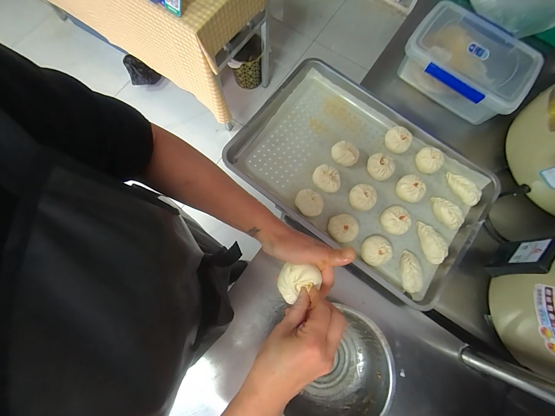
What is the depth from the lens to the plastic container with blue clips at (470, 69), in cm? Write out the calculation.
Edges: (412, 32), (524, 99)
Real size across the line of sight ≈ 34.8 cm
Size in pixels = √((524 - 412)² + (99 - 32)²) = 131 px
Focal length ≈ 260 px
Depth = focal length × real size / size in pixels = 260 × 34.8 / 131 = 69.1 cm
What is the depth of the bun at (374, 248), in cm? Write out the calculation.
Edges: (360, 251), (392, 251)
Real size across the line of sight ≈ 7.3 cm
Size in pixels = 392 - 360 = 32 px
Depth = focal length × real size / size in pixels = 260 × 7.3 / 32 = 59.3 cm
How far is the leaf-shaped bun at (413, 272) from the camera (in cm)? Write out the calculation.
Edges: (406, 250), (410, 294)
Real size across the line of sight ≈ 10.1 cm
Size in pixels = √((410 - 406)² + (294 - 250)²) = 44 px
Depth = focal length × real size / size in pixels = 260 × 10.1 / 44 = 59.7 cm
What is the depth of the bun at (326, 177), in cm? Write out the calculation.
Edges: (326, 164), (326, 192)
Real size across the line of sight ≈ 6.9 cm
Size in pixels = 192 - 164 = 28 px
Depth = focal length × real size / size in pixels = 260 × 6.9 / 28 = 64.1 cm
